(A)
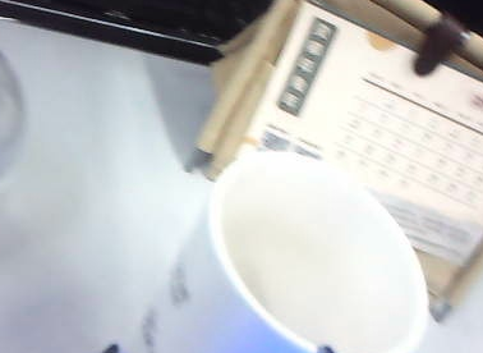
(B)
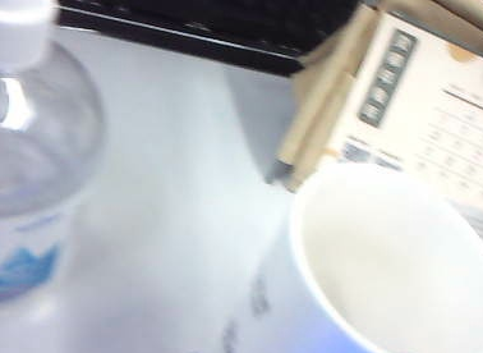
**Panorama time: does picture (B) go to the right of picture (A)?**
no

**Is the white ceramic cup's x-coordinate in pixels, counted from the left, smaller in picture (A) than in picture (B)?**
yes

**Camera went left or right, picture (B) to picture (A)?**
right

